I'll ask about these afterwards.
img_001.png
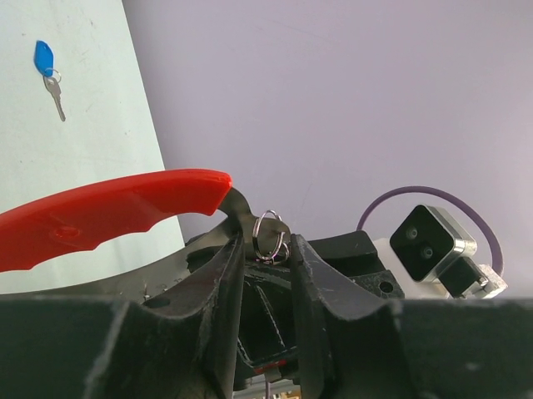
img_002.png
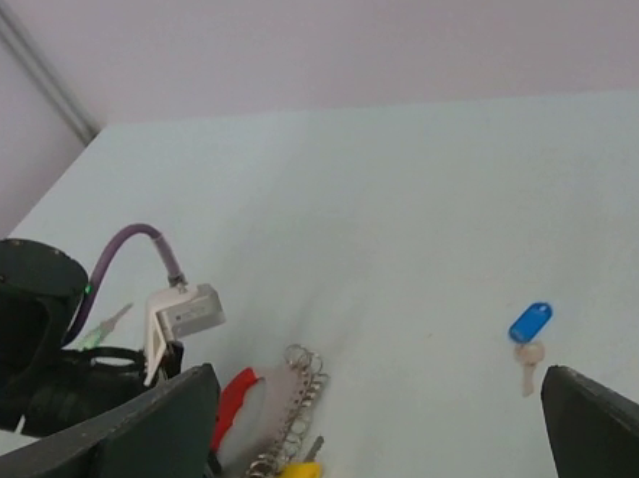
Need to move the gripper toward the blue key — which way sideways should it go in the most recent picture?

Right

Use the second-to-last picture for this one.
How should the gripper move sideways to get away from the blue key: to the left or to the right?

Right

